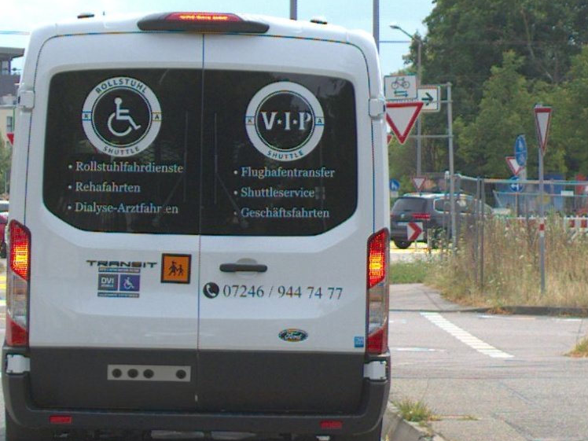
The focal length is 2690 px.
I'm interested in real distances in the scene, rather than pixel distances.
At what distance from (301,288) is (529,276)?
28900mm

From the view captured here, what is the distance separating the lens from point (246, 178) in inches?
513

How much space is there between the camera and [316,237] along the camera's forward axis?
1306 cm

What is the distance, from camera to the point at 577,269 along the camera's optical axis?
42.3 metres

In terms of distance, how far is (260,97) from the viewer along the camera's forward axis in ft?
42.9

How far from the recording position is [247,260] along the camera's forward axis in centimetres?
1304

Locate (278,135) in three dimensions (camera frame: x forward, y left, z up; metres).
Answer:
(13.09, 0.07, 0.41)

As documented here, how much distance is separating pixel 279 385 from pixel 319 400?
0.67 feet

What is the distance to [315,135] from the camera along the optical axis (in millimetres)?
13231

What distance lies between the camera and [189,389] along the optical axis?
1311 centimetres

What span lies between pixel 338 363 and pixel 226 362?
54cm

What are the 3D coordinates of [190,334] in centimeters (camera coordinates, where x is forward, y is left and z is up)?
(1299, 50, -55)

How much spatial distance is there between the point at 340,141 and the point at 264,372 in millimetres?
1176

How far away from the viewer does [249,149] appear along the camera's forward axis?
13102mm

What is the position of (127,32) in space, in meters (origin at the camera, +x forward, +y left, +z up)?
(13.15, 0.81, 0.91)

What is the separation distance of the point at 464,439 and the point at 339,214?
329 cm

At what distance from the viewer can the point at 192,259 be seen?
13.0 meters

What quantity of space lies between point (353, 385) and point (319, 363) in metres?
0.21
